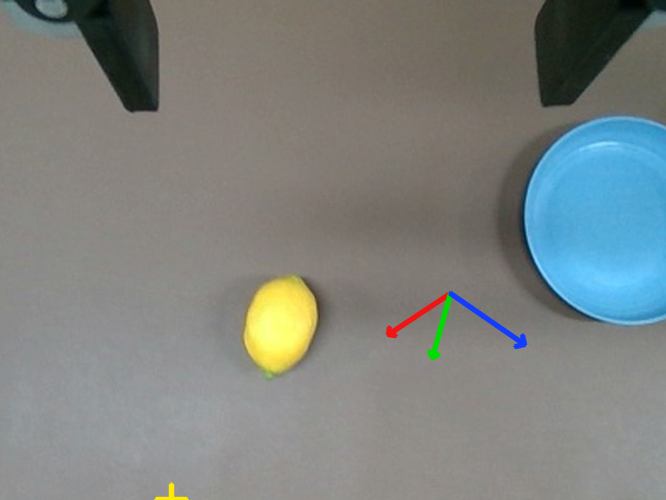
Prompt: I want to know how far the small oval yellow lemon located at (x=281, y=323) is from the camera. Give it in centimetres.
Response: 54.5 cm

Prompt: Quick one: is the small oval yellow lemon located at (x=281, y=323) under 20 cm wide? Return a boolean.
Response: True

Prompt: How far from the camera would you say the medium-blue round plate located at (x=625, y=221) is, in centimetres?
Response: 62.6 cm

